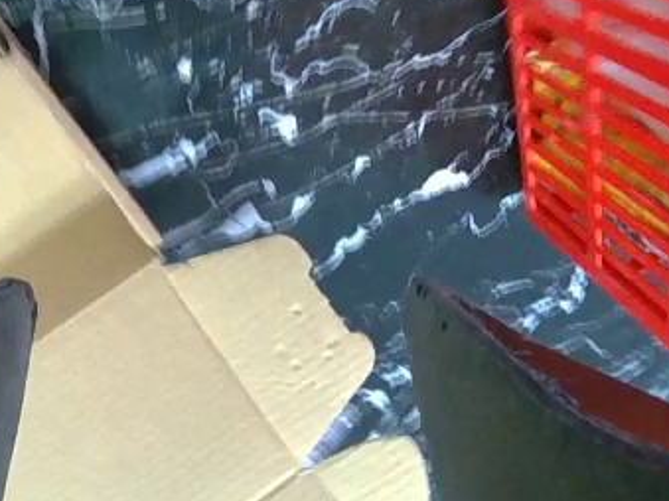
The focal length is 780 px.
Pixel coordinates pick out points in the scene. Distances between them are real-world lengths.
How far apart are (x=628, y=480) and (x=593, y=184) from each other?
0.292 metres

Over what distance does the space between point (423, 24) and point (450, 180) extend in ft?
0.287

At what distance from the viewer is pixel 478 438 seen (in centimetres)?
11.3

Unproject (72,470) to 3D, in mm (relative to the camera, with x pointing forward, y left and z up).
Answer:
(272, 94, -79)

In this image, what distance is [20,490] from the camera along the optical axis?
269 millimetres

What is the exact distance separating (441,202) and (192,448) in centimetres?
19.1

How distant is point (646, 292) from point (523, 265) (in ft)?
0.387

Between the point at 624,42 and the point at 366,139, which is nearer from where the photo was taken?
the point at 624,42

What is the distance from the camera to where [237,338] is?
282 mm

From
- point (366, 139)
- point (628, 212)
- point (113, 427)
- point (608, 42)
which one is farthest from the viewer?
point (366, 139)

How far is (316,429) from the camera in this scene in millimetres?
284

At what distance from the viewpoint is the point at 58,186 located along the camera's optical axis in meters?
0.299

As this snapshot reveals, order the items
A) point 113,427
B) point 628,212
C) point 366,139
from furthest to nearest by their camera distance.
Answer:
point 366,139, point 628,212, point 113,427

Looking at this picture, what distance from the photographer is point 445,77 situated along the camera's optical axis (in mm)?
368

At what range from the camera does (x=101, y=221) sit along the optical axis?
0.983 ft

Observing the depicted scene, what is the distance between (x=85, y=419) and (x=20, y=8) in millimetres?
150

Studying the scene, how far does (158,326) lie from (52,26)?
0.383 ft

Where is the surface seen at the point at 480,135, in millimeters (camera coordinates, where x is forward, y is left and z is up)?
(396, -72, 58)

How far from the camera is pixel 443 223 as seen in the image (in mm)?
415

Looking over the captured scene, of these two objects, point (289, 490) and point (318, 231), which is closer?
point (289, 490)

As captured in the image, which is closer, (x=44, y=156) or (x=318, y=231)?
(x=44, y=156)

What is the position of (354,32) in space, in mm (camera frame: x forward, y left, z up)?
(331, -8, 94)

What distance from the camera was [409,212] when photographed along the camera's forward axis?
399 mm
